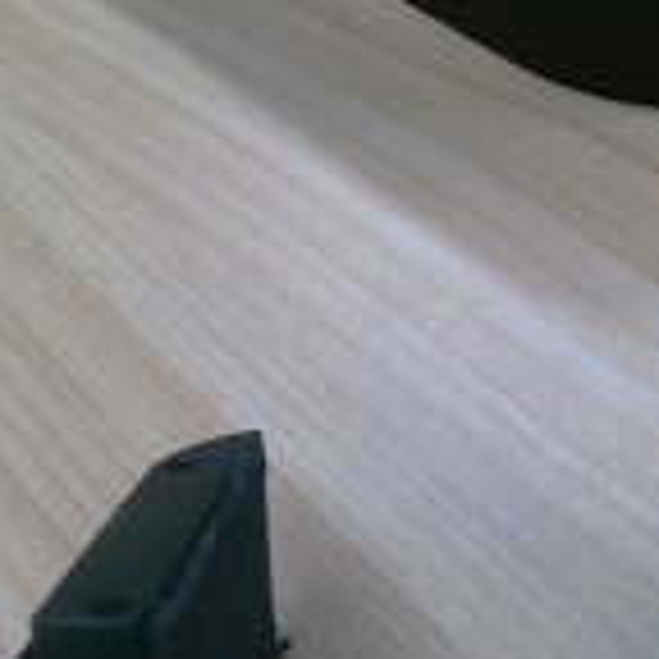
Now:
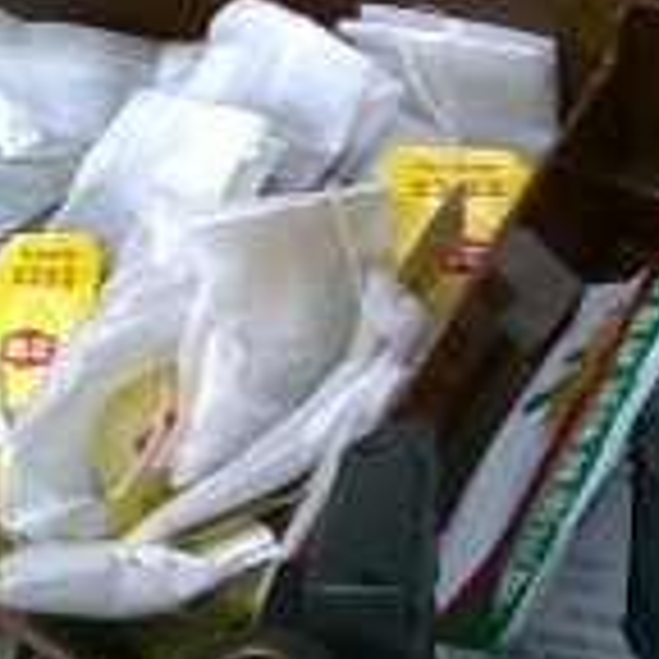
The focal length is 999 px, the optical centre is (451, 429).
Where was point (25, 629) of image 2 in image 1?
out of view
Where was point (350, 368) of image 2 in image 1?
out of view
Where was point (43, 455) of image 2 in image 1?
out of view
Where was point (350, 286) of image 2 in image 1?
out of view
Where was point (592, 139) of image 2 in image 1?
out of view
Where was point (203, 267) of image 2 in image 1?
out of view
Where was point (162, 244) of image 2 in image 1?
out of view
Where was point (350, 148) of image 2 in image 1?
out of view
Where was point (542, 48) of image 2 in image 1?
out of view
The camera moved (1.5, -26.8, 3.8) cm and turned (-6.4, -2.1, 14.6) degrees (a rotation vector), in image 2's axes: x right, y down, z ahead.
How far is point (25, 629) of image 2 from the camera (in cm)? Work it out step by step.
Match in image 1: out of view, so can't triangulate
Depth ≈ 13.1 cm
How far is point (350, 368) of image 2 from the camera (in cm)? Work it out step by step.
Match in image 1: out of view, so can't triangulate
Depth ≈ 14.0 cm
